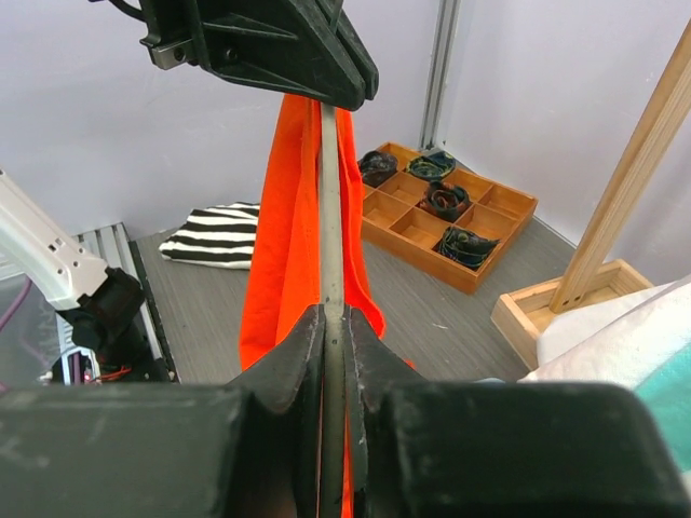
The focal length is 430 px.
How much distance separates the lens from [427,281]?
2.335ft

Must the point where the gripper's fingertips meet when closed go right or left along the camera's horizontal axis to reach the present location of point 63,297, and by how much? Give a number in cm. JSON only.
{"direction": "left", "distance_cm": 30.9}

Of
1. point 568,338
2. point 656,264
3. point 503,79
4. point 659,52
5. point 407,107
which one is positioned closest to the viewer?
point 568,338

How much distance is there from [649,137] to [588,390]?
0.53 metres

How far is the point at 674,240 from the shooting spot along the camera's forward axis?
2.098ft

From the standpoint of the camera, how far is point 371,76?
181 mm

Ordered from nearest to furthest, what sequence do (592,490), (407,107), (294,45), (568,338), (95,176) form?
(592,490), (294,45), (568,338), (95,176), (407,107)

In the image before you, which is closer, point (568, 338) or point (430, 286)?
point (568, 338)

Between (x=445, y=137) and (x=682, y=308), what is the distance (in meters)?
0.87

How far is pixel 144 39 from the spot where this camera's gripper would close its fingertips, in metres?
0.16

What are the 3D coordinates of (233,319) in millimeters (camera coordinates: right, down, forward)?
(-163, 86, 655)

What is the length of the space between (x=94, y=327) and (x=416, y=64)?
31.57 inches

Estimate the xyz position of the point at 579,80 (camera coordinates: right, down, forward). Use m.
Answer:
(0.391, -0.300, 0.684)

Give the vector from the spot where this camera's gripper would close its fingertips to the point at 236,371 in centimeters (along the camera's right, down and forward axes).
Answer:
(-14.1, 13.3, 44.1)

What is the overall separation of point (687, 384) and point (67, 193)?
33.99 inches

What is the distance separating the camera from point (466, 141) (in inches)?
37.84

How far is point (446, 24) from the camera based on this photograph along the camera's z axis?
0.86 metres

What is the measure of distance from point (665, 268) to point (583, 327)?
268 millimetres

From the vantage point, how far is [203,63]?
0.662ft

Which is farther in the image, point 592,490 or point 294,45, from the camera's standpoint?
point 294,45

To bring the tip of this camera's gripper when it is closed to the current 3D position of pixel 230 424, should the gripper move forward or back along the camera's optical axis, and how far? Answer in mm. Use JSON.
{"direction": "back", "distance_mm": 114}

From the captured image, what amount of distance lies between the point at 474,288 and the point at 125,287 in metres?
0.50

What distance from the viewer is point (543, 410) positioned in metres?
0.03

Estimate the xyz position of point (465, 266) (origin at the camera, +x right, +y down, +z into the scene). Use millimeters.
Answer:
(202, 3, 679)

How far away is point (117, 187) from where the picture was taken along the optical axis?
773 millimetres

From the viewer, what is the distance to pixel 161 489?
29 millimetres

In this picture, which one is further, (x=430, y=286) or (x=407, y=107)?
(x=407, y=107)
